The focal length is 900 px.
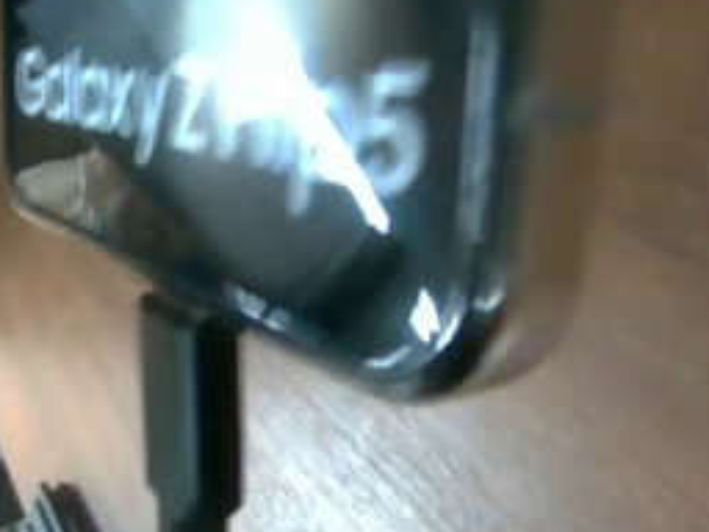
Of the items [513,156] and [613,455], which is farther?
[613,455]

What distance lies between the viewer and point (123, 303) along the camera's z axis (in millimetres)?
582

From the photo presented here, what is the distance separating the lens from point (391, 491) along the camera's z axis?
372mm

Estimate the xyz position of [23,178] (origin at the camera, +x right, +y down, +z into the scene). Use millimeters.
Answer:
(-35, -9, 91)

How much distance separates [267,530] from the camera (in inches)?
16.84

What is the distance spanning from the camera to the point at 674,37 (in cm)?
31.6

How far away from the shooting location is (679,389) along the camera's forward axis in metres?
0.292

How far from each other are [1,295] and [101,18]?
741 millimetres

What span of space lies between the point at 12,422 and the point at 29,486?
0.220 ft

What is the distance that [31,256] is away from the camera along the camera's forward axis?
0.720 metres

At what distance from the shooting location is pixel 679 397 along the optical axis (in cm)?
29.1

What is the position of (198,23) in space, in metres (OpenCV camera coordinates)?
(-0.011, -0.017, 0.064)

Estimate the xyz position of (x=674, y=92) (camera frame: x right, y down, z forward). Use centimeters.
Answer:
(10.4, -5.7, 31.2)

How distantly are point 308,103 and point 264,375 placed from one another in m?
0.404

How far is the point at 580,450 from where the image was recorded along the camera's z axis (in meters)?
0.313

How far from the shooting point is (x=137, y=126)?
0.071 m

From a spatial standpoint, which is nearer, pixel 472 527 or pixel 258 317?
pixel 258 317

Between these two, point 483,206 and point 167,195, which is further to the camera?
point 167,195

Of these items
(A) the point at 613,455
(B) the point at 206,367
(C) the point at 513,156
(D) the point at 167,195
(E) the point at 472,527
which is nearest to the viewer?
(C) the point at 513,156

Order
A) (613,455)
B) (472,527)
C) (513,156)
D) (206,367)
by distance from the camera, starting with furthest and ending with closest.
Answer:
(472,527), (613,455), (206,367), (513,156)

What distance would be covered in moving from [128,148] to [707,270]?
0.253 m

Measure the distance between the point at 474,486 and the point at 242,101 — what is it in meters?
0.300
